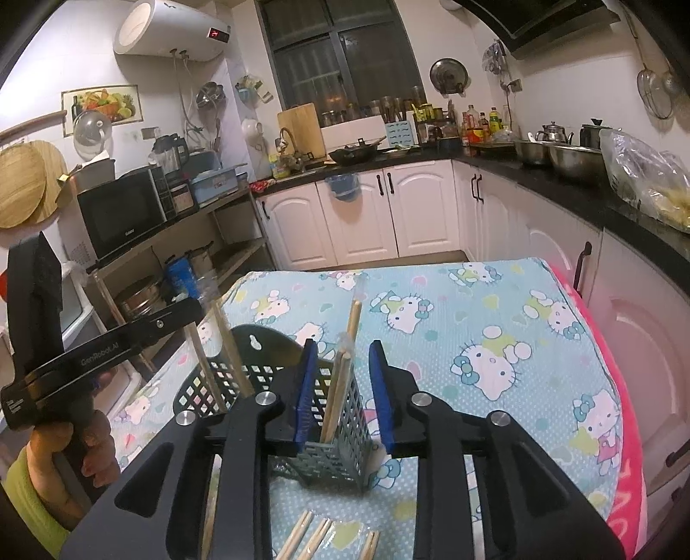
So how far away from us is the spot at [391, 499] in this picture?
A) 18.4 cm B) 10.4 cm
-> A
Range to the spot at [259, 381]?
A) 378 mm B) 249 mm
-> B
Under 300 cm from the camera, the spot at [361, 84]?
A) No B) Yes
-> B
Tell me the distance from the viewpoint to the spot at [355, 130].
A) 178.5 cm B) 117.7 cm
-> A
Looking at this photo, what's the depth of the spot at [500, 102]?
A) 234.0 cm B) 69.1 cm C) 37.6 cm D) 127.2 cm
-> D
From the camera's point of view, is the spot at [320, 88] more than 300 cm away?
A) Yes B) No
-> B
